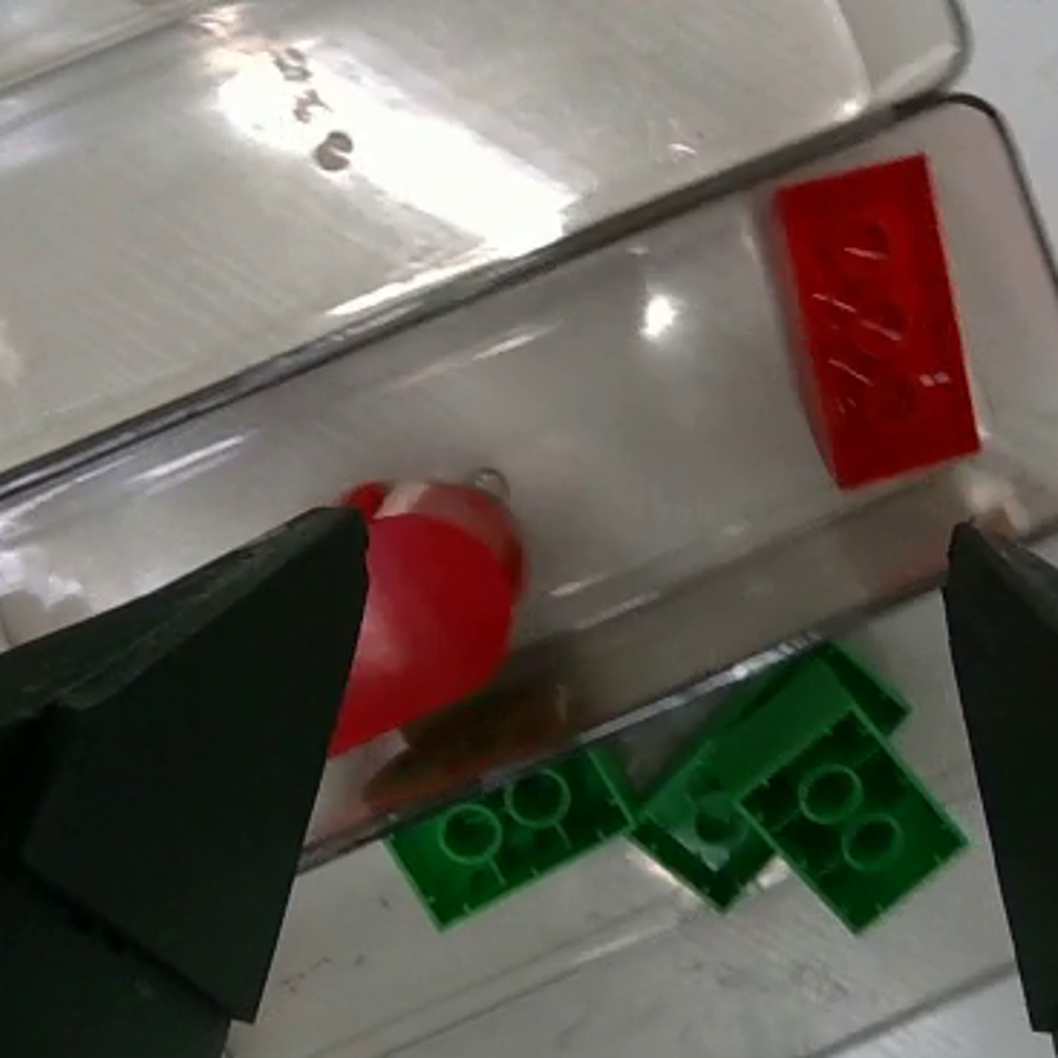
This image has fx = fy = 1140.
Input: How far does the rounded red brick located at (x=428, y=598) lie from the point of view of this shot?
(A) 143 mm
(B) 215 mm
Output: B
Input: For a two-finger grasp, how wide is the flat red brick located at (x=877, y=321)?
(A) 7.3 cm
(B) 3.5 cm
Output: B
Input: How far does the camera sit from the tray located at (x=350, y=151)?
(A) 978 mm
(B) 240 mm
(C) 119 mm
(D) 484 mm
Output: B
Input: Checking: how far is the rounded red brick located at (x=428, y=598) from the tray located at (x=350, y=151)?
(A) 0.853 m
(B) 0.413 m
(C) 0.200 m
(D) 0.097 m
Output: D
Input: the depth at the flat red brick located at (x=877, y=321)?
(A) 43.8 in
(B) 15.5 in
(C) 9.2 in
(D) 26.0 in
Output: C
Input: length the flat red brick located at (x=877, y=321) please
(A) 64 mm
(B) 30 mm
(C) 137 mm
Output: A
